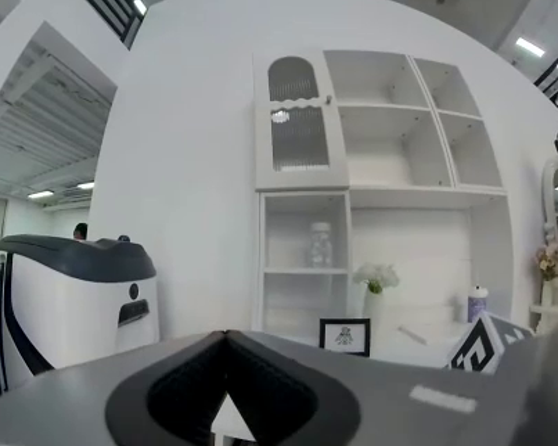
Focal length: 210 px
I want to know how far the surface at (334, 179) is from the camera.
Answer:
66.5 centimeters
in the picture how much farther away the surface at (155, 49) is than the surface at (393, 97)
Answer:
26.6 centimeters
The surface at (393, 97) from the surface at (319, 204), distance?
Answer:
76.1 centimeters
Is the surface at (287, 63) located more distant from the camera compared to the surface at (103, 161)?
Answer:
no
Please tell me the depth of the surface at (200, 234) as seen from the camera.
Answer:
91.0 centimeters
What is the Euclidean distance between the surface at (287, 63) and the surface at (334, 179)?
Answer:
55.2 centimeters
